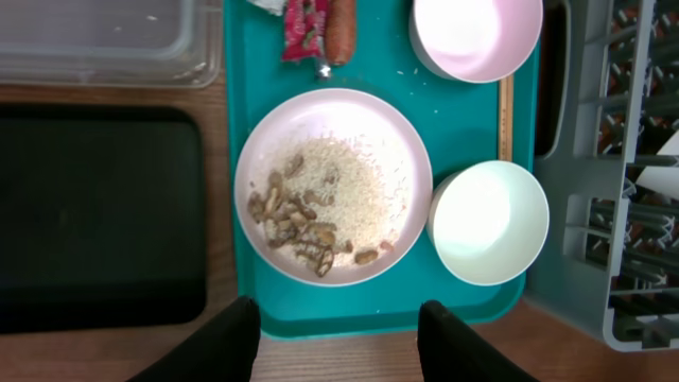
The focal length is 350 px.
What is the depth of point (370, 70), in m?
0.33
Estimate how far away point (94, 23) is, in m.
0.29
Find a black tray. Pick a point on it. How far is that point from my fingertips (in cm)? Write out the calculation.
Where the fingertips would meet: at (337, 314), depth ≈ 9.5 cm
Black tray: at (96, 212), depth ≈ 31.5 cm
Forward = object depth - fingertip depth = 31.5 - 9.5 = 22.0 cm
Right of the fingertips ≈ -22.4 cm
Down from the fingertips ≈ -1.5 cm
Straight-line distance = √(forward² + right² + down²) = √(22.0² + (-22.4)² + (-1.5)²) = 31.4 cm
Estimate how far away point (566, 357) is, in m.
0.41
